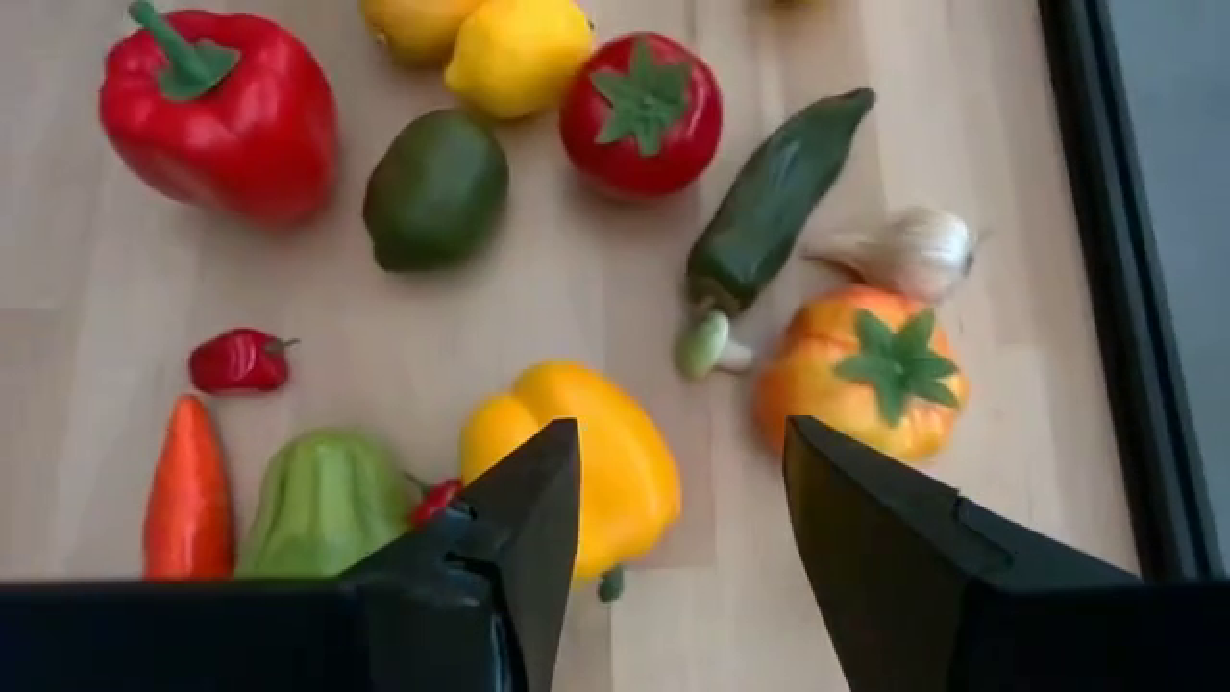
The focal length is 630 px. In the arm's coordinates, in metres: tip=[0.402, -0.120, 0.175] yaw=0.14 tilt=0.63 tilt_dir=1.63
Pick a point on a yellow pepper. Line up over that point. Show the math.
Yellow pepper: pixel (625, 471)
Going straight down, the gripper lands at: (624, 484)
Offset right in the image ~ 0.001 m
Offset up in the image ~ 0.004 m
Image right, in the arm's axes = (cos(yaw), sin(yaw)) = (cos(0.14), sin(0.14)) = (0.990, 0.140)
Image up, in the arm's axes = (-sin(yaw), cos(yaw)) = (-0.140, 0.990)
Move = offset right * image right + offset up * image up = 0.001 * (0.990, 0.140) + 0.004 * (-0.140, 0.990) = (0.000, 0.004) m
New position = tip + move = (0.402, -0.120) + (0.000, 0.004) = (0.402, -0.116) m
Distance to move = sqrt(0.000**2 + 0.004**2) = 0.004 m
Lined up before the move (within 0.02 m)? 0.004 < 0.02, so yes
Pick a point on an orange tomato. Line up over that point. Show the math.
Orange tomato: pixel (860, 370)
Going straight down, the gripper lands at: (624, 484)
Offset right in the image ~ 0.089 m
Offset up in the image ~ 0.042 m
Image right, in the arm's axes = (cos(yaw), sin(yaw)) = (cos(0.14), sin(0.14)) = (0.990, 0.140)
Image up, in the arm's axes = (-sin(yaw), cos(yaw)) = (-0.140, 0.990)
Move = offset right * image right + offset up * image up = 0.089 * (0.990, 0.140) + 0.042 * (-0.140, 0.990) = (0.082, 0.054) m
New position = tip + move = (0.402, -0.120) + (0.082, 0.054) = (0.484, -0.066) m
Distance to move = sqrt(0.082**2 + 0.054**2) = 0.098 m
Lined up before the move (within 0.02 m)? 0.098 >= 0.02, so no
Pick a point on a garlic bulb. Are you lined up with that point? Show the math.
Garlic bulb: pixel (904, 250)
Going straight down, the gripper lands at: (624, 484)
Offset right in the image ~ 0.125 m
Offset up in the image ~ 0.101 m
Image right, in the arm's axes = (cos(yaw), sin(yaw)) = (cos(0.14), sin(0.14)) = (0.990, 0.140)
Image up, in the arm's axes = (-sin(yaw), cos(yaw)) = (-0.140, 0.990)
Move = offset right * image right + offset up * image up = 0.125 * (0.990, 0.140) + 0.101 * (-0.140, 0.990) = (0.110, 0.117) m
New position = tip + move = (0.402, -0.120) + (0.110, 0.117) = (0.512, -0.003) m
Distance to move = sqrt(0.110**2 + 0.117**2) = 0.161 m
Lined up (within 0.02 m)? 0.161 >= 0.02, so no
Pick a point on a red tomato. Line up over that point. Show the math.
Red tomato: pixel (644, 112)
Going straight down, the gripper lands at: (624, 484)
Offset right in the image ~ 0.008 m
Offset up in the image ~ 0.144 m
Image right, in the arm's axes = (cos(yaw), sin(yaw)) = (cos(0.14), sin(0.14)) = (0.990, 0.140)
Image up, in the arm's axes = (-sin(yaw), cos(yaw)) = (-0.140, 0.990)
Move = offset right * image right + offset up * image up = 0.008 * (0.990, 0.140) + 0.144 * (-0.140, 0.990) = (-0.012, 0.144) m
New position = tip + move = (0.402, -0.120) + (-0.012, 0.144) = (0.390, 0.024) m
Distance to move = sqrt((-0.012)**2 + 0.144**2) = 0.144 m
Lined up before the move (within 0.02 m)? 0.144 >= 0.02, so no
